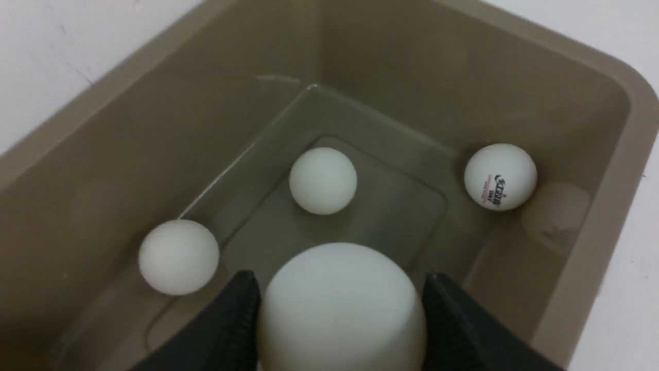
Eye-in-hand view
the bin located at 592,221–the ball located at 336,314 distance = 5.7 inches.
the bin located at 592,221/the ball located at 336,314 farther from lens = The bin.
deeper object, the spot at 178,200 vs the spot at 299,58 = The spot at 299,58.
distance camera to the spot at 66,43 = 11.4 inches.
